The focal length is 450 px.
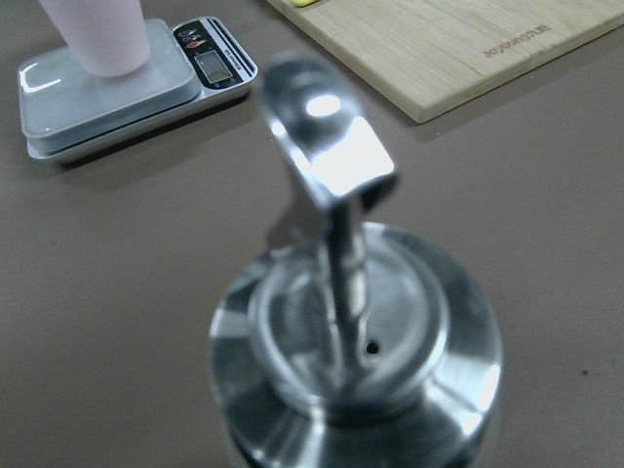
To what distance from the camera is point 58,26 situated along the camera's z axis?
321 millimetres

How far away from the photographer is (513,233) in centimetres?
28.4

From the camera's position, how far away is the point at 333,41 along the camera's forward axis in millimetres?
427

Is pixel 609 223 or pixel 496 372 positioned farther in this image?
pixel 609 223

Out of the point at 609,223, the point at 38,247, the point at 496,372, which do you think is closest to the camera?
the point at 496,372

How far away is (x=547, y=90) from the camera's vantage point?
1.201 ft

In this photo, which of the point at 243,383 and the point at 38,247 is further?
the point at 38,247

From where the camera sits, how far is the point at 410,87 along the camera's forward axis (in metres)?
0.365

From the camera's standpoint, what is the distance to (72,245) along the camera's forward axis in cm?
32.5

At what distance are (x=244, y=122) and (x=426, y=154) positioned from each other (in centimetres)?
15.8

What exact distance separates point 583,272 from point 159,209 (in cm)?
28.5

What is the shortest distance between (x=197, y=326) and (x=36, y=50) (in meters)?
0.455

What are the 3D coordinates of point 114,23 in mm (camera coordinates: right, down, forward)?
(-148, -155, 335)

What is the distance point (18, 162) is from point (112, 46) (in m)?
0.143

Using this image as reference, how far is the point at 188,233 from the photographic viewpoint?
0.319m

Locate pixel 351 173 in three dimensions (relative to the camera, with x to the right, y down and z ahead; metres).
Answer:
(0.005, -0.007, 0.054)

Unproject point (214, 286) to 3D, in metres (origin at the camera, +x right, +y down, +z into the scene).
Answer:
(-0.063, 0.034, 0.288)

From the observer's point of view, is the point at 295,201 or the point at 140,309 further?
the point at 295,201

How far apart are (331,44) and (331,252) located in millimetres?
409

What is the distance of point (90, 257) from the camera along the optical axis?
316 mm

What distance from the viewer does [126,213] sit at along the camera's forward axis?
33.9 centimetres

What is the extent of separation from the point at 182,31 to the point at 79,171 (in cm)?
18.8

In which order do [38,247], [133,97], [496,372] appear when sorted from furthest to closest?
[133,97], [38,247], [496,372]
